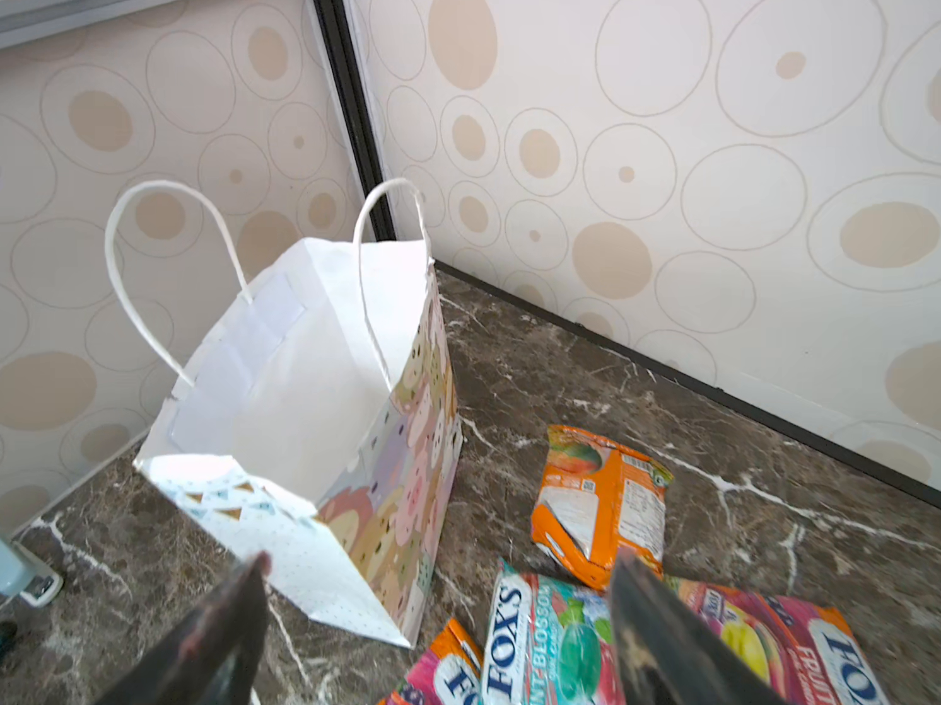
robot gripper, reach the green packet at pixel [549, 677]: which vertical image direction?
down
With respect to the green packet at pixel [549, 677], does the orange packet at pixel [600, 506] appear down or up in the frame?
up
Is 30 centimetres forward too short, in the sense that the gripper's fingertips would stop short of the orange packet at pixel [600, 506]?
No.
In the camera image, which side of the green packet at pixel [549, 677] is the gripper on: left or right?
left
